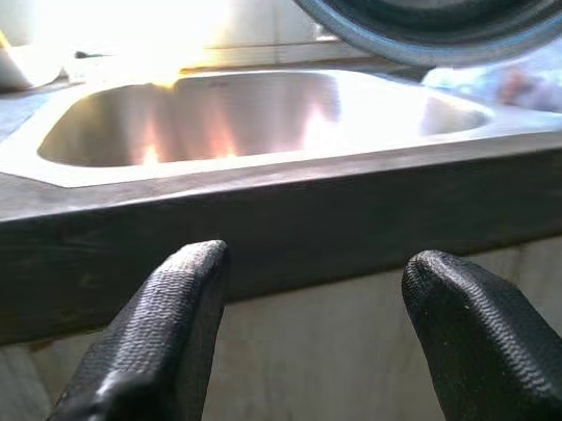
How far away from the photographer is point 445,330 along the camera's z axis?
0.08m

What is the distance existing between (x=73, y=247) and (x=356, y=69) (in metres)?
0.62

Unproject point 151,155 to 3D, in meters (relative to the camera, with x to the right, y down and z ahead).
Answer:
(-0.216, -0.092, 0.713)

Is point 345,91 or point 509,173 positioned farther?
point 345,91

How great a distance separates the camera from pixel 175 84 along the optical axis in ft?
2.37

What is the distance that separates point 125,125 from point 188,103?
0.399 feet

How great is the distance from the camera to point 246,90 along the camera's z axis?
759 mm

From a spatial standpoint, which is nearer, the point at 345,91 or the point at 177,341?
the point at 177,341

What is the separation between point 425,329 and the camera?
0.301 ft

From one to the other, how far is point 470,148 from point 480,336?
0.917 ft

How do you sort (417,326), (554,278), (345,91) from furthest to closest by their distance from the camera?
(345,91)
(554,278)
(417,326)

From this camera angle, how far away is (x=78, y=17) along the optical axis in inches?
27.89

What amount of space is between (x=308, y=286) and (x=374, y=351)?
119 millimetres

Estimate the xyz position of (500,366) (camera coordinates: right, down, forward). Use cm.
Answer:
(3.3, 2.4, 6.2)

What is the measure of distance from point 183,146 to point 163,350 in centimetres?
72.2

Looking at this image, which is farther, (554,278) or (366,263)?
(554,278)

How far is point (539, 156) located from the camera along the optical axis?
0.31 metres

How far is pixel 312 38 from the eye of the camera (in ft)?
2.68

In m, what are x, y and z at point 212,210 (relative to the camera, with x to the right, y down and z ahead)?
(-0.041, 0.000, 0.255)

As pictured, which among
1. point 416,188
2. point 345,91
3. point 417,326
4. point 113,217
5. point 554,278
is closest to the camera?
point 417,326

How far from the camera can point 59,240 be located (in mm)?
240

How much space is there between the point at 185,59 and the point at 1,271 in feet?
2.03

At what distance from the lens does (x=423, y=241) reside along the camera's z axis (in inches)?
12.40
